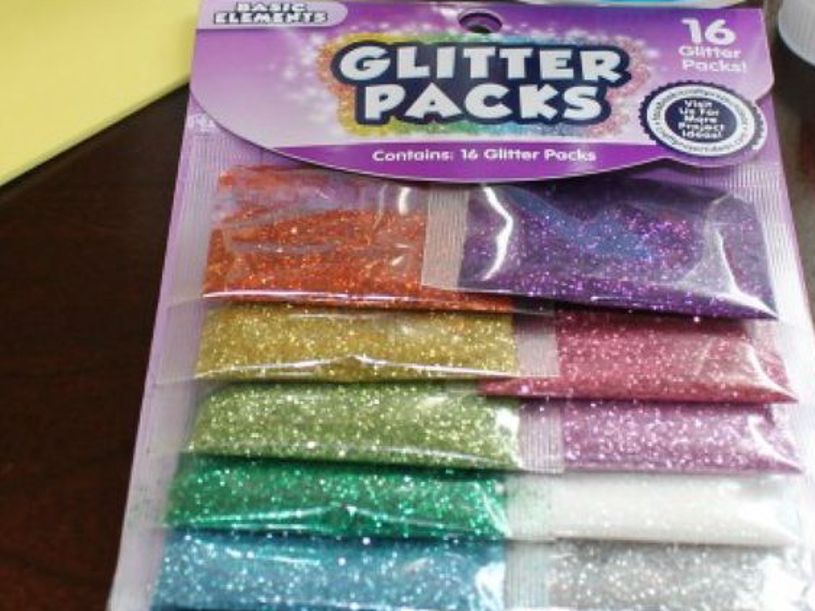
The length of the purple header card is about 96 millimetres.
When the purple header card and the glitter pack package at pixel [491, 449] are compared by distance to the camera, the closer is the glitter pack package.
